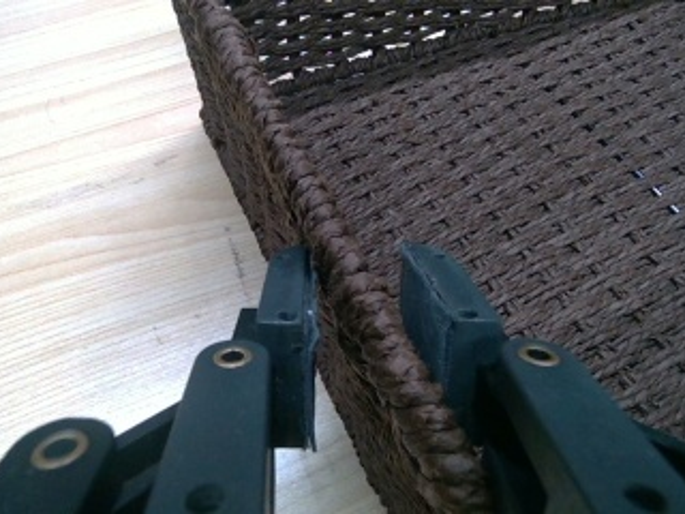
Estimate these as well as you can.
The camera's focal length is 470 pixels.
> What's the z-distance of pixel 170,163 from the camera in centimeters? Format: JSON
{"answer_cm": 24.3}
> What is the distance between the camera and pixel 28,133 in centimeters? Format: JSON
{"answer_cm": 25.0}
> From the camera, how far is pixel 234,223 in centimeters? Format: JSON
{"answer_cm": 22.7}
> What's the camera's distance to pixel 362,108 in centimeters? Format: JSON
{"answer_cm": 24.8}
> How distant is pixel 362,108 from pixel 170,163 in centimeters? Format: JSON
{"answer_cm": 10.7}
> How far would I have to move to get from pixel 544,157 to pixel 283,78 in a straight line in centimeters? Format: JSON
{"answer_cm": 14.0}
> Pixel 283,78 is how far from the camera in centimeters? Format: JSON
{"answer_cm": 24.4}
